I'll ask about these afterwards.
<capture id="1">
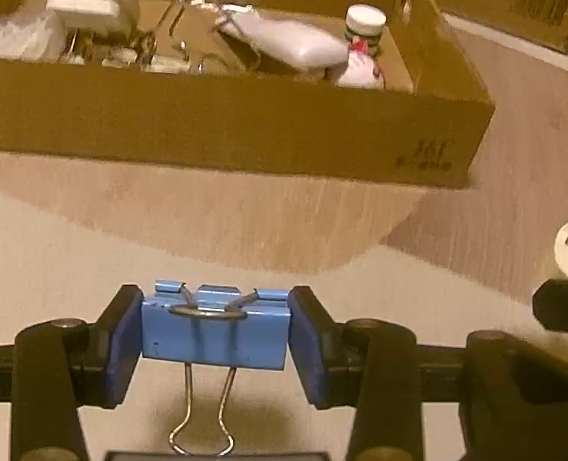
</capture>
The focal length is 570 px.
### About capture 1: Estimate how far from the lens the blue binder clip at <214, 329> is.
142 mm

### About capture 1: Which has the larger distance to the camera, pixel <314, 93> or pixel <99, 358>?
Pixel <314, 93>

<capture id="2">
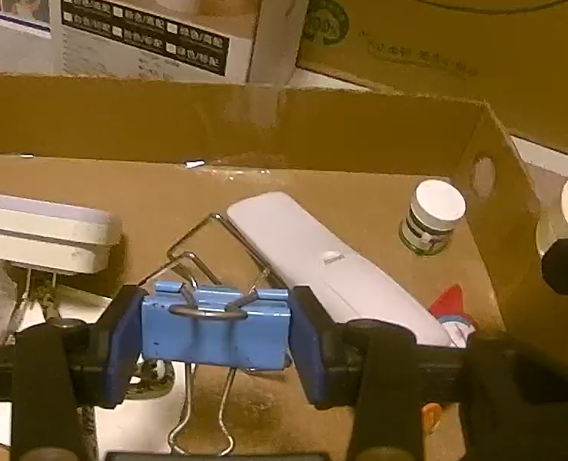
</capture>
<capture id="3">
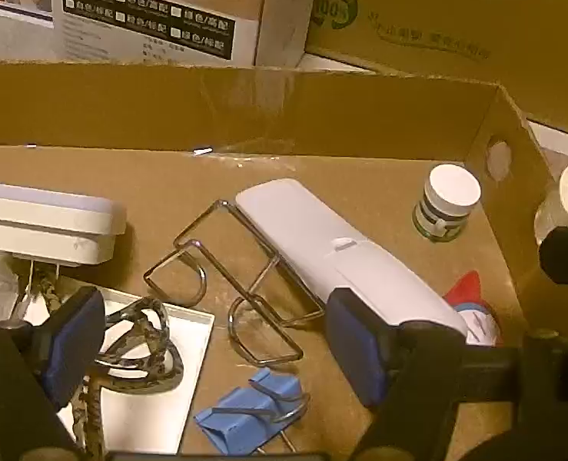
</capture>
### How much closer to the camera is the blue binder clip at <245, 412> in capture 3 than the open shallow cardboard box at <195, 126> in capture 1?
76 mm

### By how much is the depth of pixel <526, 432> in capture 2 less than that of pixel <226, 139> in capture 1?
242 mm

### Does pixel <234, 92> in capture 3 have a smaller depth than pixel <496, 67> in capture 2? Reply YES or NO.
YES

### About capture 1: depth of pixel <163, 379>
236 mm

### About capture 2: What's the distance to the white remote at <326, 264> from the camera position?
265 mm

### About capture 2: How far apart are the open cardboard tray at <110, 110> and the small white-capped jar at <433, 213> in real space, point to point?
190 mm

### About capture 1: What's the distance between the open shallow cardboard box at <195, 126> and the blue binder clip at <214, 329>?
180 mm

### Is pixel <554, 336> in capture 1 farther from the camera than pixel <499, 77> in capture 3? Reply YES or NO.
NO

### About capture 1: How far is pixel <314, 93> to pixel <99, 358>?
216 mm

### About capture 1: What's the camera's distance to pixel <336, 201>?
328 mm

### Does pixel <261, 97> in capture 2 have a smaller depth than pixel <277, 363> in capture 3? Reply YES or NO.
NO

